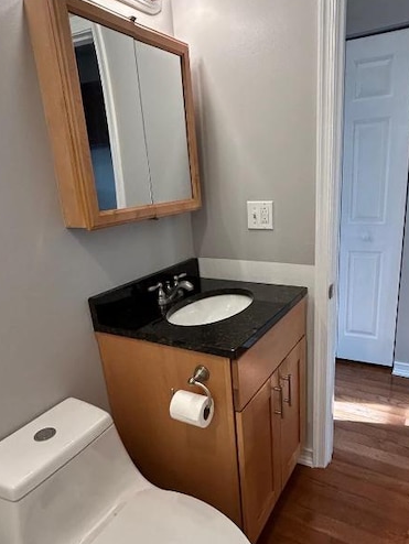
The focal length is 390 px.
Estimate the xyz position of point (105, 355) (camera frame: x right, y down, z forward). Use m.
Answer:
(-0.34, 0.30, 1.35)

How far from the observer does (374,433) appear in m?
1.88

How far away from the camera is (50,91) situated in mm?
1106

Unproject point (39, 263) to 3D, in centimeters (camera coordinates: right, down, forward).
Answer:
(-47, -2, 115)

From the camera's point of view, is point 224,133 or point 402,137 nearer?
point 224,133

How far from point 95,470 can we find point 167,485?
0.40 m

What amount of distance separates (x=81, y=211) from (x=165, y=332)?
44 centimetres

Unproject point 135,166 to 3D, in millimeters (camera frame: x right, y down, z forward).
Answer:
(-224, -342, 1329)

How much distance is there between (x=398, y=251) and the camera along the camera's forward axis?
224 cm

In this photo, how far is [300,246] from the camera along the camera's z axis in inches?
58.6

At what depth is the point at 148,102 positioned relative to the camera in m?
1.37

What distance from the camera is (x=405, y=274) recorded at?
2235 millimetres

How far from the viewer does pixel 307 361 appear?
1583 millimetres

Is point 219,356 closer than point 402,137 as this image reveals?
Yes

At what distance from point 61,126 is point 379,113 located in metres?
1.79

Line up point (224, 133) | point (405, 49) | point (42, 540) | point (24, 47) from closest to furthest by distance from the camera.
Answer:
point (42, 540) < point (24, 47) < point (224, 133) < point (405, 49)

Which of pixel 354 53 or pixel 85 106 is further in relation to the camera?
pixel 354 53

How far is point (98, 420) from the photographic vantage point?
1.11 meters

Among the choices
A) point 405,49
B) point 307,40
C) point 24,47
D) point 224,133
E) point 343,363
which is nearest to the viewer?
point 24,47

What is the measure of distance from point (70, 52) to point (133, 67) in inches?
10.5

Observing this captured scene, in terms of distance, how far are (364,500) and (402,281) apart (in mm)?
1286

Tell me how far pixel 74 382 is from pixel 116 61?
3.33 ft

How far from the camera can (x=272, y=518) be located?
146cm
